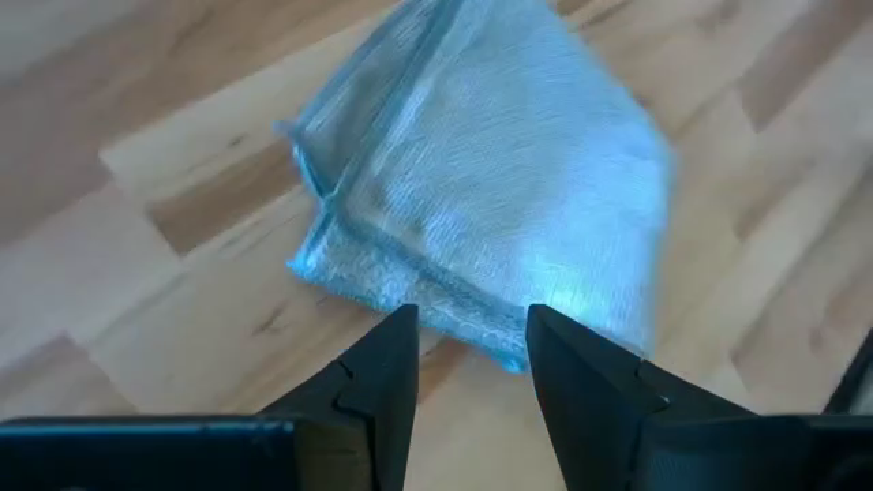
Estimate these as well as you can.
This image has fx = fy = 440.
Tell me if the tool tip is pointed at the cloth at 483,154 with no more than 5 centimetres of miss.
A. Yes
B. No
A
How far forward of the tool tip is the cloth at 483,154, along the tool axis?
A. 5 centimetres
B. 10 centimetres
B
